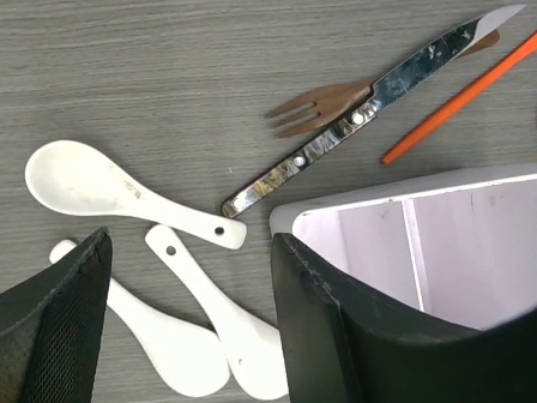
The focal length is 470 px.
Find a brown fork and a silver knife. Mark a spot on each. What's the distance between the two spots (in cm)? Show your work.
Brown fork: at (318, 107), depth ≈ 30.1 cm
Silver knife: at (457, 41), depth ≈ 29.7 cm
Offset across the image ≈ 9.8 cm
Depth offset = 30.1 - 29.7 = 0.4 cm
Total distance = sqrt(offset across the image^2 + depth offset^2) = sqrt(9.8^2 + 0.4^2) = 9.8 cm
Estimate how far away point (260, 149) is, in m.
0.302
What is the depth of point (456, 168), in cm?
31.1
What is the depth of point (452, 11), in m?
0.309
